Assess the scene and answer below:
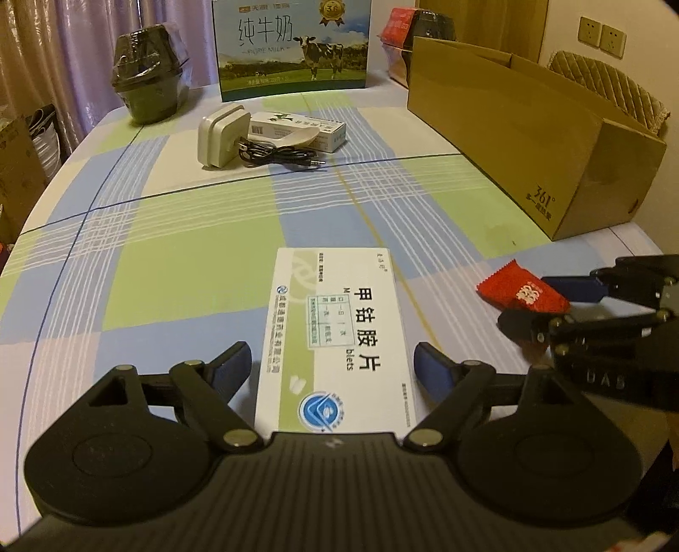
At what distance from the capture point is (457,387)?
0.081 metres

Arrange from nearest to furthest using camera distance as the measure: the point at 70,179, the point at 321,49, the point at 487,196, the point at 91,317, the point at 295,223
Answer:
1. the point at 91,317
2. the point at 295,223
3. the point at 487,196
4. the point at 70,179
5. the point at 321,49

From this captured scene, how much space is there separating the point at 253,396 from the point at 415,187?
244 millimetres

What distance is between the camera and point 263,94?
495 mm

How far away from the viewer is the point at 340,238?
0.244m

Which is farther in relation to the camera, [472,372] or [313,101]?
[313,101]

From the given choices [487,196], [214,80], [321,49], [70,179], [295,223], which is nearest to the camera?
[295,223]

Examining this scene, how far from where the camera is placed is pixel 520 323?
0.164m

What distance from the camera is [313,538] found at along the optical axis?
3.5 centimetres

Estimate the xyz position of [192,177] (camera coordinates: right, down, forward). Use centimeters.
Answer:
(-15.3, -10.0, 31.0)

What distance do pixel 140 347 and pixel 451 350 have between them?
7.62 inches

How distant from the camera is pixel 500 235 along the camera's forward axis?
25.1cm

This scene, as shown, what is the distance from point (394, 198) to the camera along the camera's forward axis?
28.4cm

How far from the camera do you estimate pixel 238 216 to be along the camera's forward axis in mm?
264

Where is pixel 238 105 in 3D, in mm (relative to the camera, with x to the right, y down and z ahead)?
(-103, -179, 300)

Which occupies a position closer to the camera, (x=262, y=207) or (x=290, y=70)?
(x=262, y=207)

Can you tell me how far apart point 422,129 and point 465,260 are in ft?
0.862

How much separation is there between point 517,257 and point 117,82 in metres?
0.587

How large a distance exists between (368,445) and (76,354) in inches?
8.41

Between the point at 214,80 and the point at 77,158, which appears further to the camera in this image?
the point at 214,80

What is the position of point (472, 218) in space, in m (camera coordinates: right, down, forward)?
(0.127, -0.047, 0.268)

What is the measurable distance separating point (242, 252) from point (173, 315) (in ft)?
0.234

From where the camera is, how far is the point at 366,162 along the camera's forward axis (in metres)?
0.330
